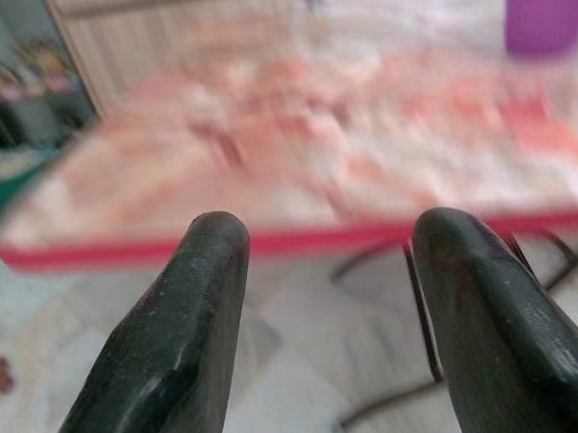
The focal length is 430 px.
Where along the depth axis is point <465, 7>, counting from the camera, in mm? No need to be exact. Approx. 488 millimeters.
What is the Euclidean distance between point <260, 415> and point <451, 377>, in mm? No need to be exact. Approx. 904 millimeters.
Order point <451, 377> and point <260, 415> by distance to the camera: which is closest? Point <451, 377>.
